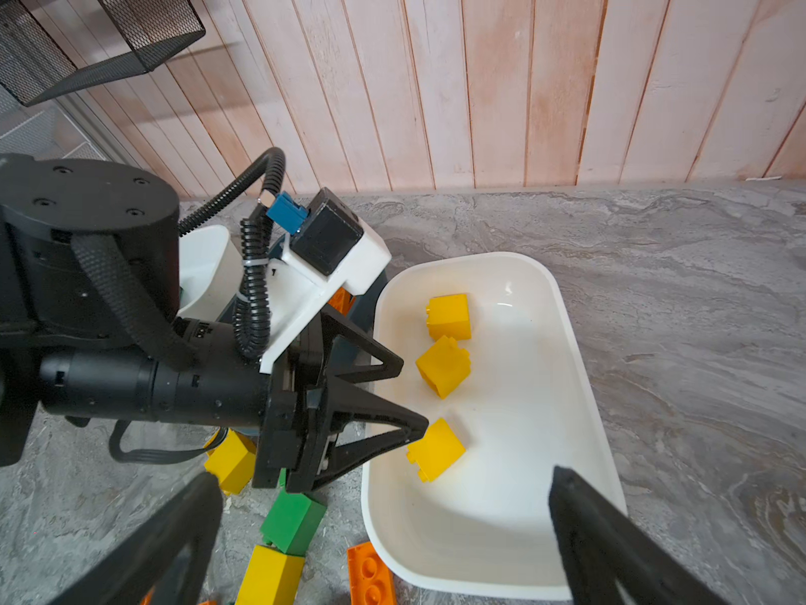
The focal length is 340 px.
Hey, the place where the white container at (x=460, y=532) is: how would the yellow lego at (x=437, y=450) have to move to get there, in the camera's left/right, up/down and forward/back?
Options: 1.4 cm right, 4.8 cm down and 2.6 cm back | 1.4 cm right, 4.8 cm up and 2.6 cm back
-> 1.4 cm right, 4.8 cm down and 2.6 cm back
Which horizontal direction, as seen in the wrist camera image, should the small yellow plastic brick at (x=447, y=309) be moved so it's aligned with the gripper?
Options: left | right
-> left
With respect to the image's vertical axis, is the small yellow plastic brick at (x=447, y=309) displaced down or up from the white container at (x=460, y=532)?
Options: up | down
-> up
